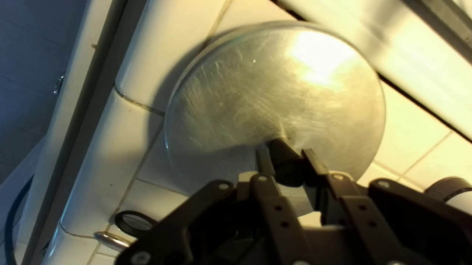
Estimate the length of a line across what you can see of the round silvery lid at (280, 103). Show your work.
Actual size: about 14.0 cm
Endpoints: (166, 112), (382, 95)
Apparent size = sqrt((382 - 166)^2 + (112 - 95)^2) = 217 px
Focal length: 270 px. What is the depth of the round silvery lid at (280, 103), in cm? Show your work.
Distance = focal length * actual size / apparent size = 270 * 14.0 / 217 = 17.4 cm
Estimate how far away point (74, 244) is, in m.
0.260
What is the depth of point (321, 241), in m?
0.090
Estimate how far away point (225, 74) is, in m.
0.159
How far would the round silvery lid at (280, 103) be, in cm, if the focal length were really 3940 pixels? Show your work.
Distance = focal length * actual size / apparent size = 3940 * 14.0 / 217 = 254.2 cm
